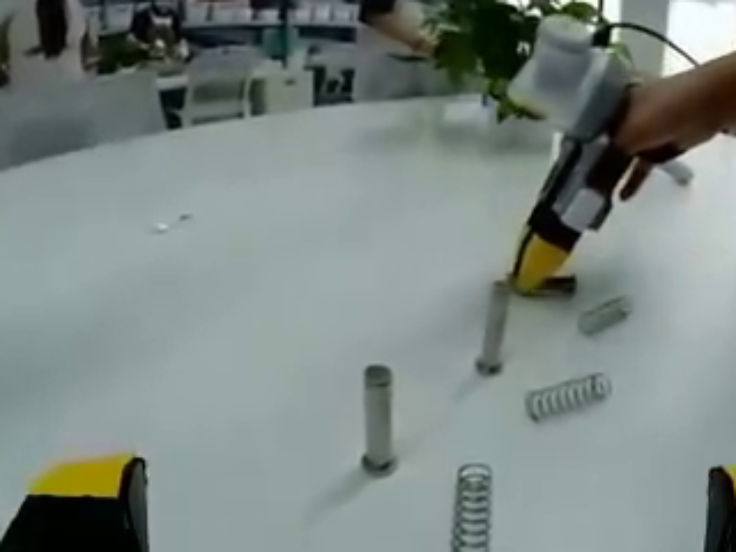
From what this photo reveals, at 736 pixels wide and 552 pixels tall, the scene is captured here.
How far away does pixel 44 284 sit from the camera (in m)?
0.376

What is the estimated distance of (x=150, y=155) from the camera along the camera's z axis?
0.836 metres

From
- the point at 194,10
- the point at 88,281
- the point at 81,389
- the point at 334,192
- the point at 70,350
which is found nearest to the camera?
the point at 81,389

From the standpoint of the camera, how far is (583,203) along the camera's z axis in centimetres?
30.5

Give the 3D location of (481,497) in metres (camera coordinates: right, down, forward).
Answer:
(0.046, 0.097, 0.192)

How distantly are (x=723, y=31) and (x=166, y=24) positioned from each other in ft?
17.090

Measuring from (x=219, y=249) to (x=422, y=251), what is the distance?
0.191m

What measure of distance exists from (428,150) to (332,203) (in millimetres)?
335

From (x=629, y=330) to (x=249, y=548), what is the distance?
285mm

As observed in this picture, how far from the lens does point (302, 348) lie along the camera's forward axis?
0.308 m

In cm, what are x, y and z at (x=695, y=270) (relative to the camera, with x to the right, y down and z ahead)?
(31.9, -0.2, 40.1)

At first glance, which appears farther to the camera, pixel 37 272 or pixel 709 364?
pixel 37 272

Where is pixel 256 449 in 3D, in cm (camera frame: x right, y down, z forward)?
(-5.7, 8.6, 22.9)

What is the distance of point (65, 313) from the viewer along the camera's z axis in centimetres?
33.6

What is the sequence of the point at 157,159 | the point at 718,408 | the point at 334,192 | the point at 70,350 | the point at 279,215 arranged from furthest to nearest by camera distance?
1. the point at 157,159
2. the point at 334,192
3. the point at 279,215
4. the point at 70,350
5. the point at 718,408

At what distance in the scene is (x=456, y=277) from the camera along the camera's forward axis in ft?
1.308

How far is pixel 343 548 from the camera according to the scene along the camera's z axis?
0.179m

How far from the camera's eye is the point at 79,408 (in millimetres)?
245

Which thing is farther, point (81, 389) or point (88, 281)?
point (88, 281)

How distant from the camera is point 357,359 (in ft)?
0.976

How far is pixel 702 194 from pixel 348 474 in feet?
2.365

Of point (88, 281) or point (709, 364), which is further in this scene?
point (88, 281)

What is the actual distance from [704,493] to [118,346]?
36.0cm
